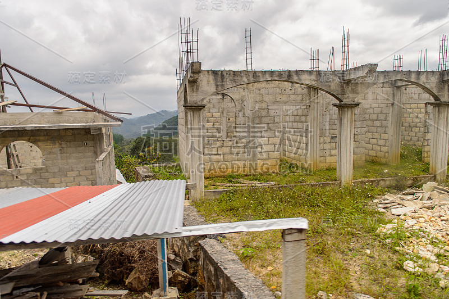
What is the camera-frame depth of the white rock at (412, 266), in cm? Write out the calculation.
Edge pixels: (403, 262), (421, 272)
Real size parallel to the image plane ≈ 29.7 cm
Size in the image = √((421 − 403)² + (272 − 262)²) = 21 px
Focal length ≈ 260 px
Depth = focal length × real size ÷ size in the image = 260 × 29.7 ÷ 21 = 367.7 cm
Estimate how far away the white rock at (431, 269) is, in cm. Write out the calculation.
Edge pixels: (436, 263), (429, 273)
Real size parallel to the image plane ≈ 18.5 cm
Size in the image = √((436 − 429)² + (273 − 263)²) = 12 px
Depth = focal length × real size ÷ size in the image = 260 × 18.5 ÷ 12 = 400.8 cm
